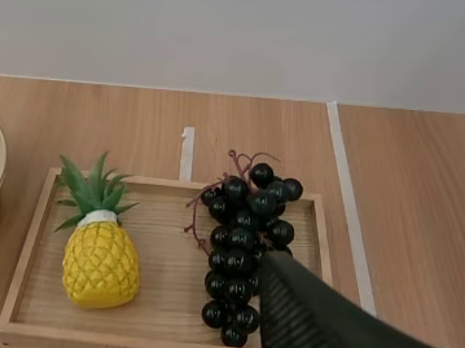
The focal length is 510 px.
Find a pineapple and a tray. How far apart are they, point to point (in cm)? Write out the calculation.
Pineapple: pixel (101, 268), depth ≈ 37.3 cm
Tray: pixel (158, 326), depth ≈ 40.2 cm
Gap in the image plane ≈ 6.8 cm
Depth gap = 40.2 - 37.3 = 2.9 cm
Straight-line distance = √(gap in the image plane² + depth gap²) = √(6.8² + 2.9²) = 7.4 cm
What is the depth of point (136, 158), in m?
0.528
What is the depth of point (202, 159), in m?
0.530
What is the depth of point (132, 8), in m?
0.521
